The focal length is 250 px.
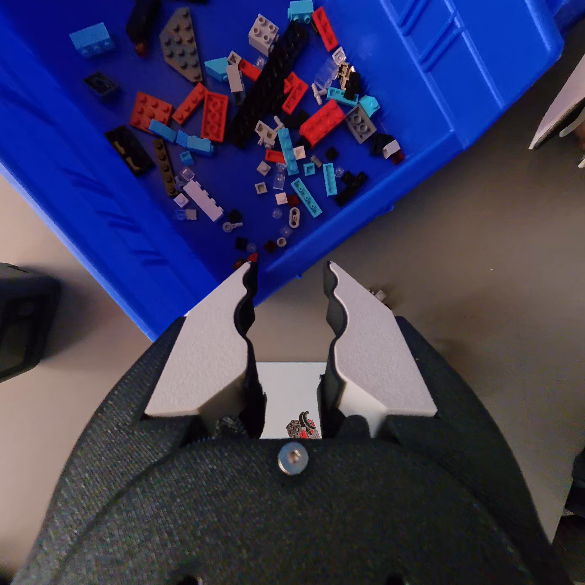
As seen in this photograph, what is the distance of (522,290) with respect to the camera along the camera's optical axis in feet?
0.747

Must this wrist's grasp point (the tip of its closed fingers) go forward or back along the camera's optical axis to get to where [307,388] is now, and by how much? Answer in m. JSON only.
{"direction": "forward", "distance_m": 0.062}

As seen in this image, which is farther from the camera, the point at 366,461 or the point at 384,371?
the point at 384,371

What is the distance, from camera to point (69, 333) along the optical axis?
7.57 inches

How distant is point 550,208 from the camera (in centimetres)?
22.2

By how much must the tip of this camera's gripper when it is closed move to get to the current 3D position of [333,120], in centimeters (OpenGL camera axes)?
(3.0, 11.1, -2.8)

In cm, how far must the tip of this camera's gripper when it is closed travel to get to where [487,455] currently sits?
11.9

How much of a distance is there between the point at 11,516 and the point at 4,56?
0.328 metres

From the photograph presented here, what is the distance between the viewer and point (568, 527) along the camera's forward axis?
0.305m

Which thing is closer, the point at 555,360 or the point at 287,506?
the point at 287,506

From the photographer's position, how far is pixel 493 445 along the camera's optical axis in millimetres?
56

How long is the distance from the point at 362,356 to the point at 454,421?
0.027 metres

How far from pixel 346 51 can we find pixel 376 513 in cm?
25.8

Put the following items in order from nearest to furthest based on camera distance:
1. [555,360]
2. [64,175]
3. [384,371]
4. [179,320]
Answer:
[384,371]
[179,320]
[64,175]
[555,360]

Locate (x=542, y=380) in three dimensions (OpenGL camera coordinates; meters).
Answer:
(0.244, -0.085, -0.239)

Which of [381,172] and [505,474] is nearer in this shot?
[505,474]

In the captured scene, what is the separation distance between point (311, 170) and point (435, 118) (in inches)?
3.38

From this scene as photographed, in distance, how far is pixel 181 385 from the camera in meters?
0.069

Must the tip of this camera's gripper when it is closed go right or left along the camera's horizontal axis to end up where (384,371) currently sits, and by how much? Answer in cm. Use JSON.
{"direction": "right", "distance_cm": 2.7}

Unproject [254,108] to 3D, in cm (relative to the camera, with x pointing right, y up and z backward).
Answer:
(-2.8, 13.6, -18.2)

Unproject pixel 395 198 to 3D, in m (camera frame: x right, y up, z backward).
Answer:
(0.065, 0.059, -0.155)

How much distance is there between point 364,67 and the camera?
0.581 feet

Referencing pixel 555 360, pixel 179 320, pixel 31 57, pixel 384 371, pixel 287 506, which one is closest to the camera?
pixel 287 506

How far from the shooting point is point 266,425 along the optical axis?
0.703 feet

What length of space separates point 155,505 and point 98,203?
0.136 metres

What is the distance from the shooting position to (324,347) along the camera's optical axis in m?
0.214

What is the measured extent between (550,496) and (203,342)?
39.4cm
